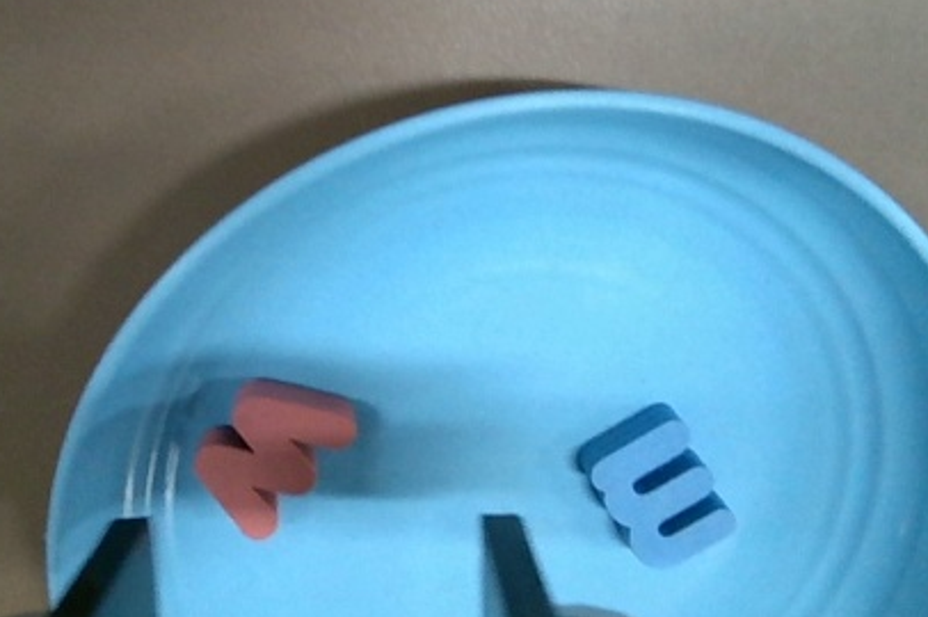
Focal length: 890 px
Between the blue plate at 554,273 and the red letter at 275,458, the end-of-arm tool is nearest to the red letter.
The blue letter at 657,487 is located 3.1 in from the end effector's fingertips.
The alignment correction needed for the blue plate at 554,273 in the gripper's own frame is 1.9 in right and 1.9 in up.
